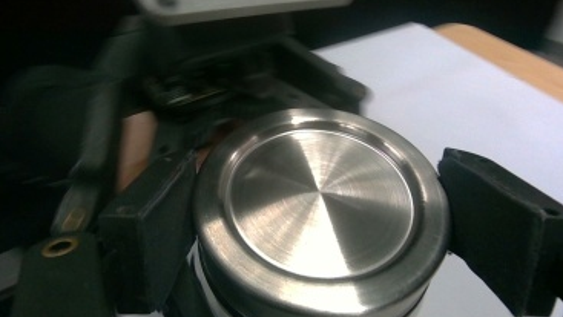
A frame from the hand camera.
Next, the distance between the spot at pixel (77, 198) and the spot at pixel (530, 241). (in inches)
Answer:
The distance is about 4.7 inches.
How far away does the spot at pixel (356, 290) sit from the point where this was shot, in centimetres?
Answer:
About 7.1 centimetres.
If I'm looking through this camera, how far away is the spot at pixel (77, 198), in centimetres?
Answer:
About 10.4 centimetres.
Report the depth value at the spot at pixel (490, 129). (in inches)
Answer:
I'd say 14.5 inches.
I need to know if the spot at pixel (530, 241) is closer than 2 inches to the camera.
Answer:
no
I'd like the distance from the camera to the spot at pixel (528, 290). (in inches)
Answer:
It's 2.6 inches away.
